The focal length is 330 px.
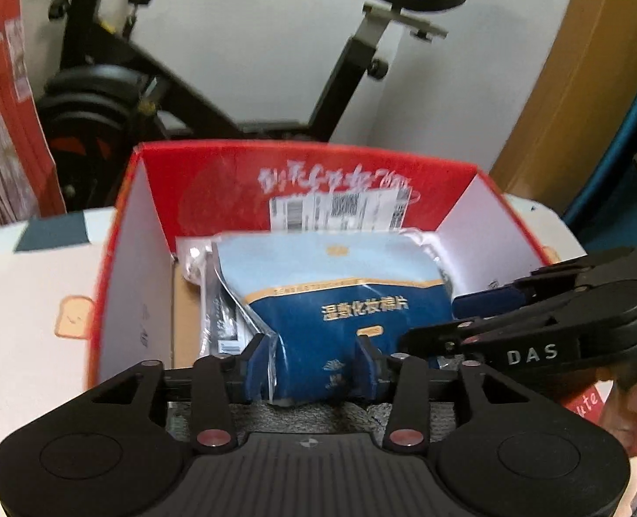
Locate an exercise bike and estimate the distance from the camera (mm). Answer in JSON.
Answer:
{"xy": [184, 92], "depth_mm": 573}

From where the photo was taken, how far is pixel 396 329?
192mm

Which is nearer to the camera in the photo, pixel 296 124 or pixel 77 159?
pixel 77 159

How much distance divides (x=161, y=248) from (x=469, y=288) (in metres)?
0.279

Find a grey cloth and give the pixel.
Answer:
(307, 420)

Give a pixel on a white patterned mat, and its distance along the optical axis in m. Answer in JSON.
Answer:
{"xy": [32, 298], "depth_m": 0.227}

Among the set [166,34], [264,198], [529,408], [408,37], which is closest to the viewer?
[529,408]

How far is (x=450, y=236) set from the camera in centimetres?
32.2

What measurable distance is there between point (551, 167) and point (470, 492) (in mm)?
720

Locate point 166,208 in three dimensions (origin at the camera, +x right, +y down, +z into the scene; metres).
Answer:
(-0.121, -0.041, 0.240)

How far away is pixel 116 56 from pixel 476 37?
2.538 feet

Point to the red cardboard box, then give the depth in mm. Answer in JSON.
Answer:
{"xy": [132, 276], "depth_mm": 169}

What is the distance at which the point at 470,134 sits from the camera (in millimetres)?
657

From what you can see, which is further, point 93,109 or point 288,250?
point 93,109

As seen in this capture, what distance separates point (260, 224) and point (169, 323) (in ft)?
0.370

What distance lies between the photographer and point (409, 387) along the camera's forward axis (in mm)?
82

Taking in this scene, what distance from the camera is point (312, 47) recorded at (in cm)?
80.2

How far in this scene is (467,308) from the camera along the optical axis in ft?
0.677

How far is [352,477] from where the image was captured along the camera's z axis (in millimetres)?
49

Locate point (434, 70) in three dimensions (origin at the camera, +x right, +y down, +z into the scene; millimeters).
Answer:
(312, -505, 732)

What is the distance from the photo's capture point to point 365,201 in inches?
11.29
